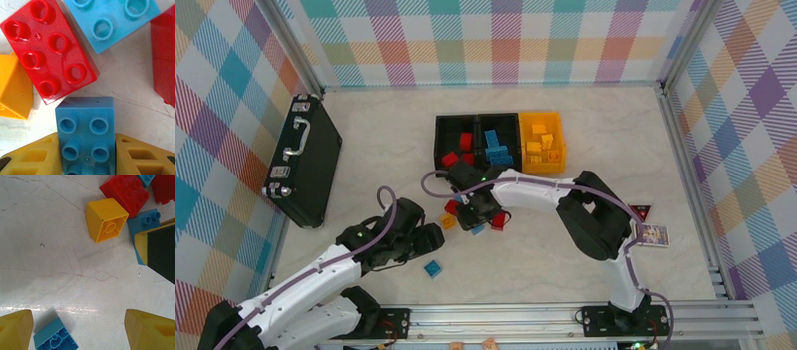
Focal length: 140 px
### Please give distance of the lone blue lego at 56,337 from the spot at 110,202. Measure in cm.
~14.8 cm.

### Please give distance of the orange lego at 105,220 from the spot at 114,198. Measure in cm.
~4.1 cm.

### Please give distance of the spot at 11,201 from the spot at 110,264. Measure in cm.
~12.4 cm.

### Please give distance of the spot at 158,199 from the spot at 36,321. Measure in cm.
~21.1 cm.

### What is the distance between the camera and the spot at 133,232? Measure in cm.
~17.9 cm.

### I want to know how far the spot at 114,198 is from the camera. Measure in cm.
~15.6 cm.

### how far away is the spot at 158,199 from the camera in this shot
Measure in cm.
~19.3 cm.

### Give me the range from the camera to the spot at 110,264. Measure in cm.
~17.8 cm.

